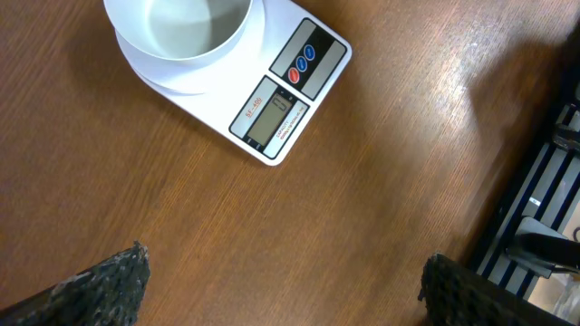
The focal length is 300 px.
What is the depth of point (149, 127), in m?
0.312
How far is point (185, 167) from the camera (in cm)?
31.1
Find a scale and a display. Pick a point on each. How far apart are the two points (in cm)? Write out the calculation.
Scale: at (255, 94), depth ≈ 29.4 cm
Display: at (273, 114), depth ≈ 29.8 cm
Difference across the image ≈ 2.6 cm
Depth difference = 29.8 - 29.4 = 0.4 cm
Total distance = √(difference across the image² + depth difference²) = √(2.6² + 0.4²) = 2.6 cm
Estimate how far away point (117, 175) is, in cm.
30.8
